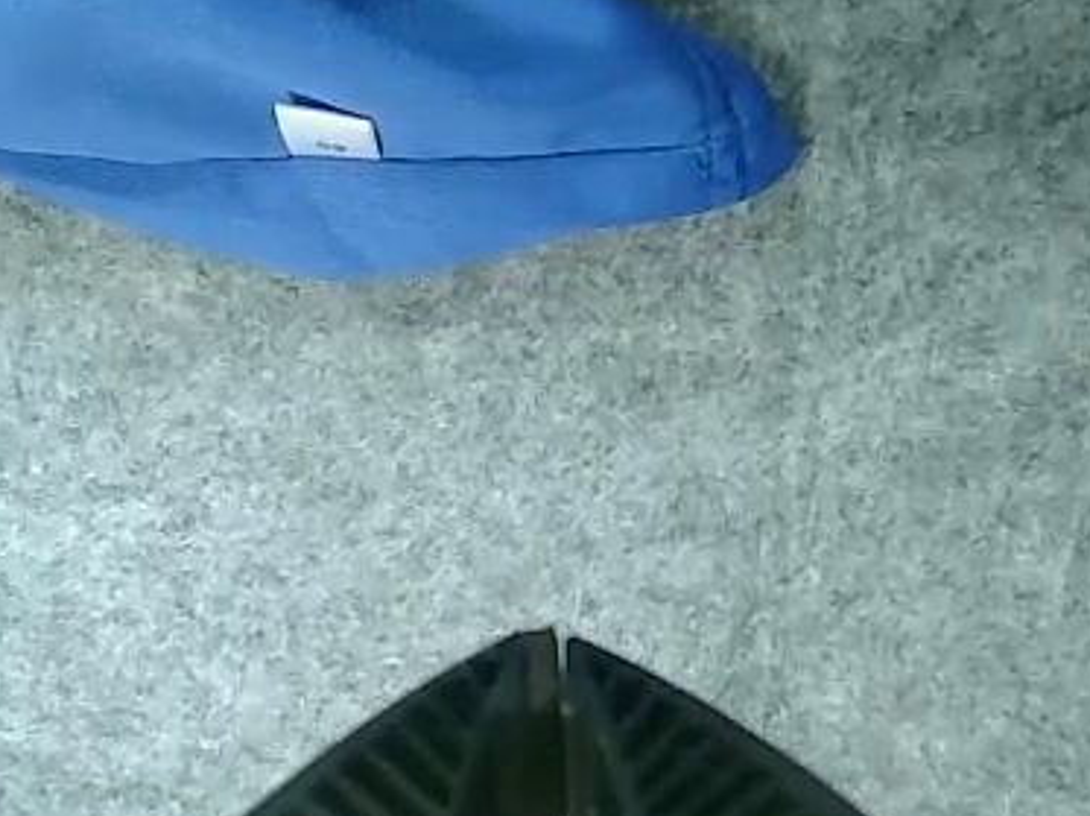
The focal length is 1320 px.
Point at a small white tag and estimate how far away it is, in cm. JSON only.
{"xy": [311, 130], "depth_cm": 19.3}
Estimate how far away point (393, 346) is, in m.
0.236
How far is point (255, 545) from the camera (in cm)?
24.8
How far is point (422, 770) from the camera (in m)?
0.111
